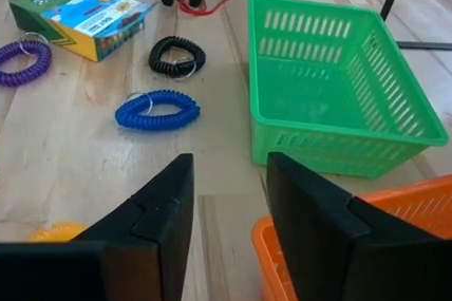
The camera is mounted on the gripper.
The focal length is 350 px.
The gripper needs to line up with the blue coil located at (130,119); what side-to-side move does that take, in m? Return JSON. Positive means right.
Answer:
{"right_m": -0.064}
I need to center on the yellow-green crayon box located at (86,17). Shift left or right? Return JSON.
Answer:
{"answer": "left"}
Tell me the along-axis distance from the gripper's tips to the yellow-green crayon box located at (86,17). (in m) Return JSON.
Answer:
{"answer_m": 0.212}
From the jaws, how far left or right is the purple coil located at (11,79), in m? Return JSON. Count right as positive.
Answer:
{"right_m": -0.161}
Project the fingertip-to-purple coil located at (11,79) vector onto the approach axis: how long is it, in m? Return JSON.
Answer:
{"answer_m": 0.160}
